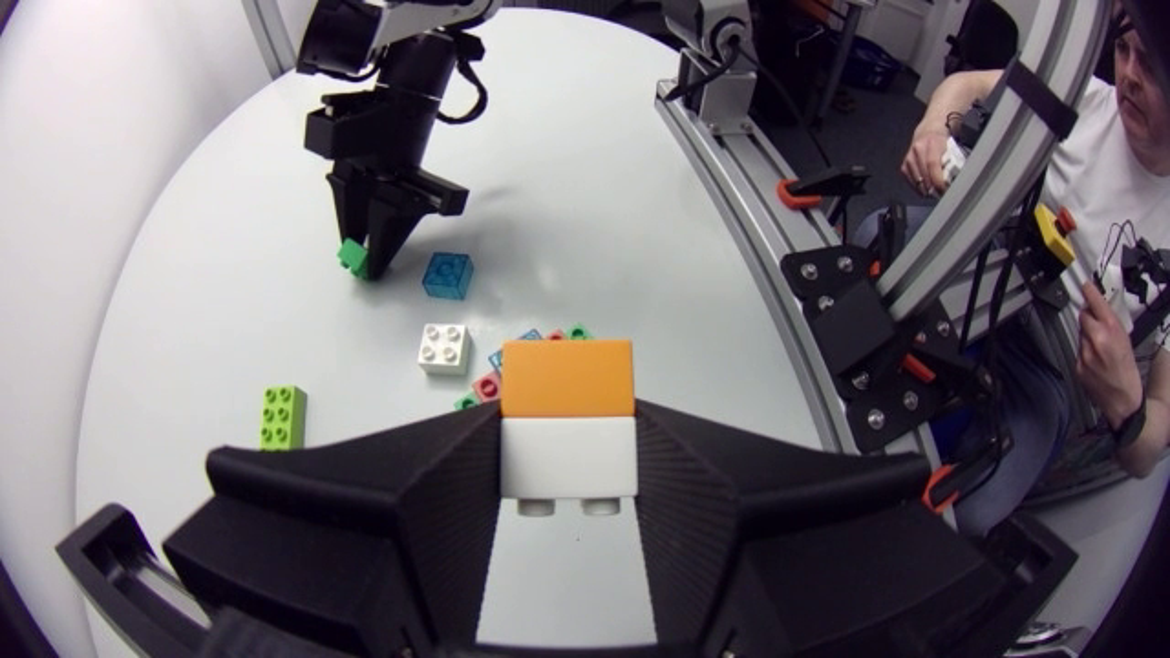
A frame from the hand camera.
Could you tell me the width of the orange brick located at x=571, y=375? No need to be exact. I'd say 2cm.
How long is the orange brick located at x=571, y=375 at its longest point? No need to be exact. About 3cm, I think.
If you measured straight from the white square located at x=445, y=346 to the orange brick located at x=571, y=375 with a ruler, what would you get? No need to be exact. I get 20cm.
